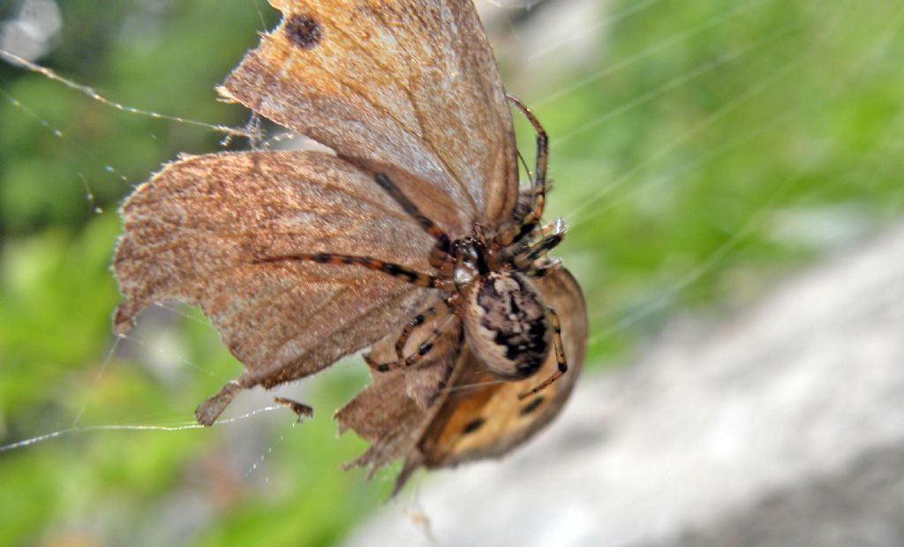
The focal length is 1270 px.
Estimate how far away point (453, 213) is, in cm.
6.9
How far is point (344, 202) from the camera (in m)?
0.066
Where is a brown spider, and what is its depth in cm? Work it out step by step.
Position in the image: (481, 283)
Opposite edges: (259, 258), (560, 326)
Span in pixels = sqrt((560 - 259)^2 + (326 - 258)^2) = 309 px
True span ≈ 1.7 cm
Depth = focal length * true span / span in pixels = 1270 * 1.7 / 309 = 7.0 cm
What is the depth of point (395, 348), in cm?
7.0
